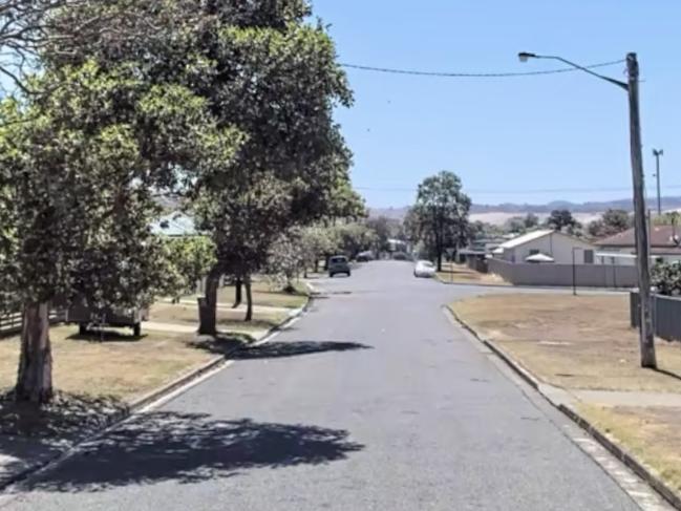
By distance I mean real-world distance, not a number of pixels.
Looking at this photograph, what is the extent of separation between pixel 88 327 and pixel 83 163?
16.4 meters

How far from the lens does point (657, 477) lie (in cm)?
917

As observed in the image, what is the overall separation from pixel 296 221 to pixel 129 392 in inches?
596

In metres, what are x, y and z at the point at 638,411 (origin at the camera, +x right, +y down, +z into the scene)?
(4.19, 2.20, 14.08)

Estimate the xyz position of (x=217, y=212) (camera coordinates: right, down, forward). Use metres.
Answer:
(-3.36, -1.18, 27.36)

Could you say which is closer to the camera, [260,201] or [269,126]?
[269,126]

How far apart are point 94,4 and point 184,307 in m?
32.1

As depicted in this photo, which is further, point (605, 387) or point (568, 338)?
point (568, 338)

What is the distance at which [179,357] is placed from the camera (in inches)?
897

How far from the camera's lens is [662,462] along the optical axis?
9.80 m

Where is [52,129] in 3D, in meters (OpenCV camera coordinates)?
(-3.25, -1.42, 11.30)

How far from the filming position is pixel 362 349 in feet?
86.8

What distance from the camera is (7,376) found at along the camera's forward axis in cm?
1747

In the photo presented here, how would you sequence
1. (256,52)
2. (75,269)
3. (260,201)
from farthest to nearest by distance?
(260,201)
(256,52)
(75,269)

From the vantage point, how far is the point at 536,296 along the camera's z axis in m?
56.1

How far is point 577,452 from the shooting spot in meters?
11.2

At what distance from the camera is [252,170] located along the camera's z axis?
53.2 ft

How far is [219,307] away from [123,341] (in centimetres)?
2145

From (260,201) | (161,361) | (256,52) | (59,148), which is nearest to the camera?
(59,148)

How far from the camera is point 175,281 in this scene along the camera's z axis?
1427cm

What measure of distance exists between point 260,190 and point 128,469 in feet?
55.9

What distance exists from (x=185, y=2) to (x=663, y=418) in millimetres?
8176

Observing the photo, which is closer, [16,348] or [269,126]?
[269,126]
